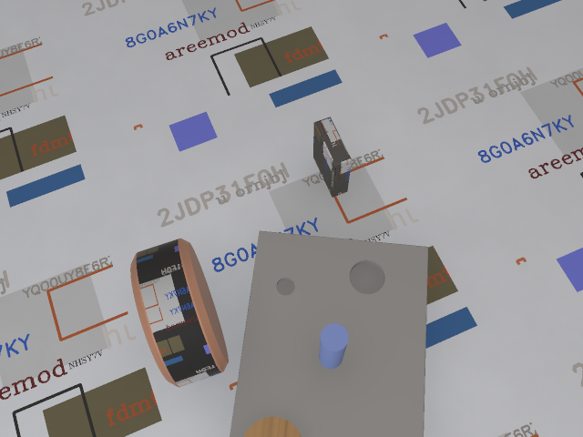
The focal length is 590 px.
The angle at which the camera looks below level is 67°.
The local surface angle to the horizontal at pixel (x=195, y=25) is 0°.
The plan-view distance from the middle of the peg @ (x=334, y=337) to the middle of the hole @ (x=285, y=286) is 5 cm.
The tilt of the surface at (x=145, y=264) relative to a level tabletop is 31°.
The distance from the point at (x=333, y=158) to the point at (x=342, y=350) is 13 cm.
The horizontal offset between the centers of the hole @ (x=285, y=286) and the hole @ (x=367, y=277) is 5 cm.
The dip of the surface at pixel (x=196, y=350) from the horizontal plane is 50°.
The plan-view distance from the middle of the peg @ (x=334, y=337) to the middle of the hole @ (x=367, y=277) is 6 cm.
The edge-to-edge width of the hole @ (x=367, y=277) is 2 cm.
